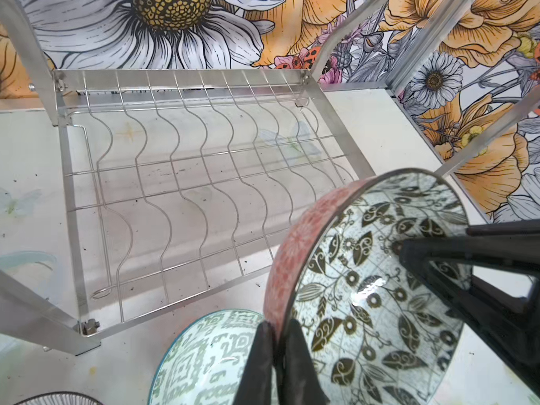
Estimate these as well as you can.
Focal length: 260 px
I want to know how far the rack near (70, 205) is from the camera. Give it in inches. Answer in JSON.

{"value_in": 10.2}

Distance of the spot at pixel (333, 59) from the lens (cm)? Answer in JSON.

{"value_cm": 55.3}

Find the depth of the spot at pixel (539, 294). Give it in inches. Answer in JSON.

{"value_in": 4.3}

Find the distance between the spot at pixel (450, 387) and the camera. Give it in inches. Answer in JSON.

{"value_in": 13.4}

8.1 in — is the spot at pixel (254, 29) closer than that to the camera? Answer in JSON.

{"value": false}

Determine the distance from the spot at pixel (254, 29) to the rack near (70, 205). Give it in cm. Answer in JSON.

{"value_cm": 35.4}

